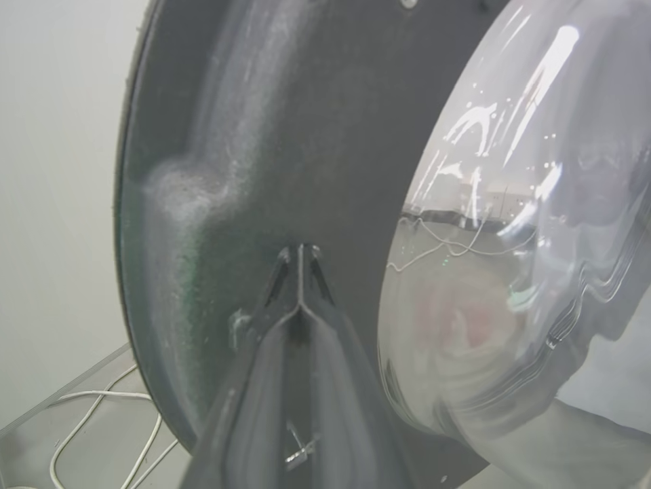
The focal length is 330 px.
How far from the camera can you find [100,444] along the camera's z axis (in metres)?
0.67

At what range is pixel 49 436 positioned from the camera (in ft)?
2.30

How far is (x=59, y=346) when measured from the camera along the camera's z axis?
2.392 feet

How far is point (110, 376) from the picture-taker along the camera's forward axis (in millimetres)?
838

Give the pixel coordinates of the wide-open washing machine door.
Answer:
[281,136]

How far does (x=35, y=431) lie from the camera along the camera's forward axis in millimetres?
717

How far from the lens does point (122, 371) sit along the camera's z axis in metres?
0.85
